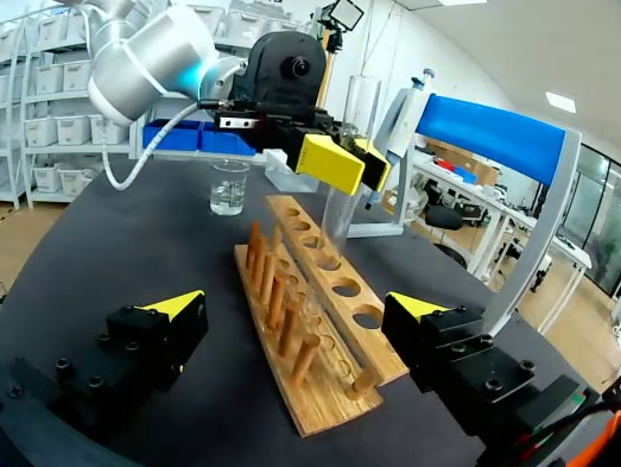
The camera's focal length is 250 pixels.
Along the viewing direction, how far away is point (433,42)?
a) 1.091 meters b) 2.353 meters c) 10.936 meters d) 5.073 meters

b)

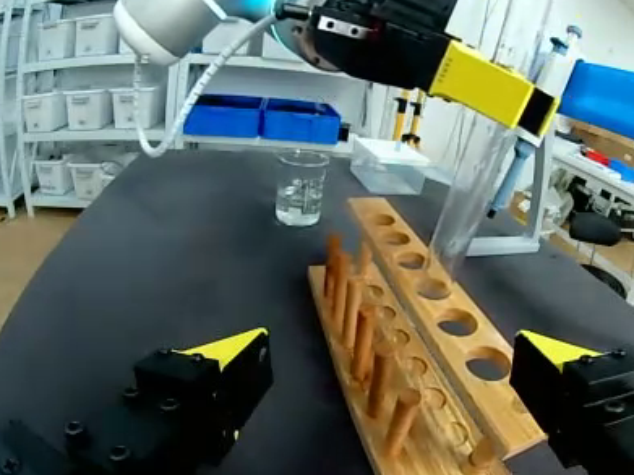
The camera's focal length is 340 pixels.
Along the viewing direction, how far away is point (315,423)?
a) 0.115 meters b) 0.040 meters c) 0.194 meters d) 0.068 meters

c)

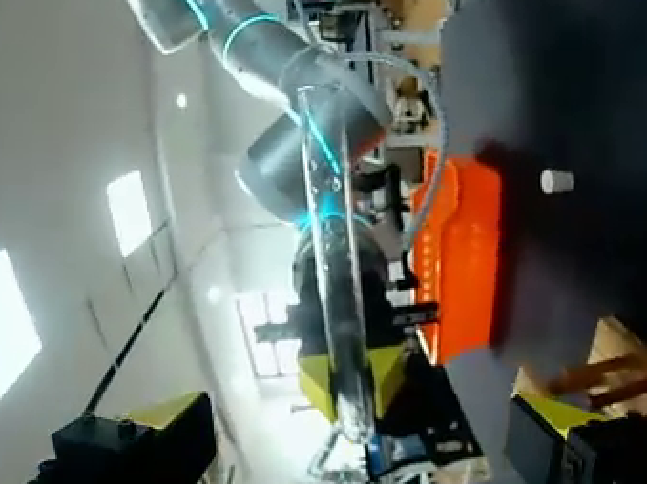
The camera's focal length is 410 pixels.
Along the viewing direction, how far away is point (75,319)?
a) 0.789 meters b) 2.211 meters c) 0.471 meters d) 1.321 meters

b)

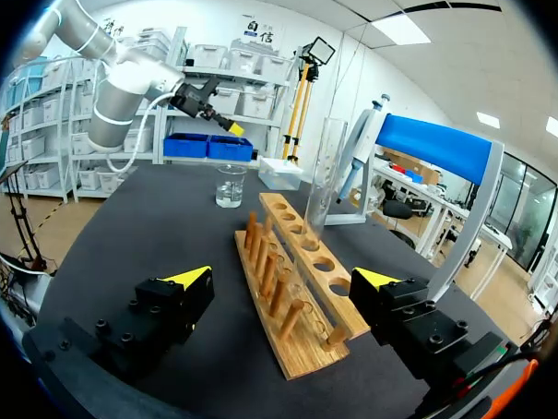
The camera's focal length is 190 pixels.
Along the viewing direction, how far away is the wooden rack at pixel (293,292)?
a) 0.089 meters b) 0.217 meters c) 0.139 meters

b)

